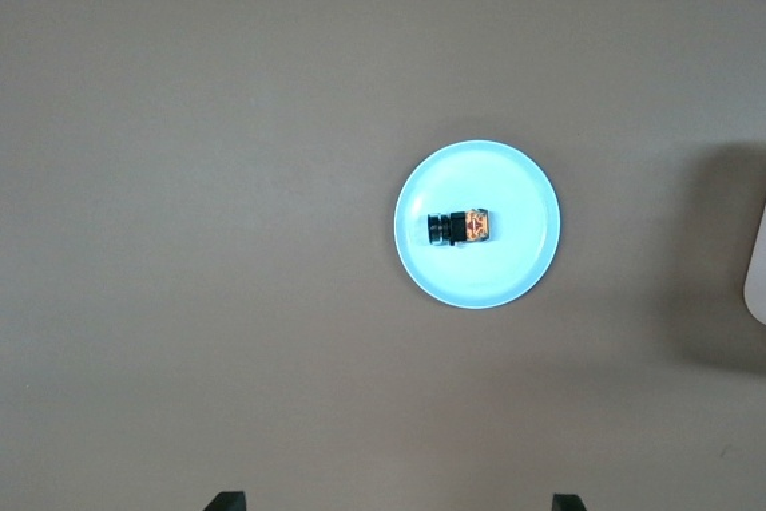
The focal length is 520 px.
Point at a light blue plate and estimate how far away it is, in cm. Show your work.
Position in the image: (485, 174)
Opposite edges: (477, 141), (477, 308)
Apparent span = 308 - 141 = 167 px
Real span ~ 18.6 cm
Distance from the camera = focal length * real span / apparent span = 520 * 18.6 / 167 = 57.9 cm
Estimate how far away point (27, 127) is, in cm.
59.8
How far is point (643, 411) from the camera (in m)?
0.63
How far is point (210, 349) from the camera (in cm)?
63.8
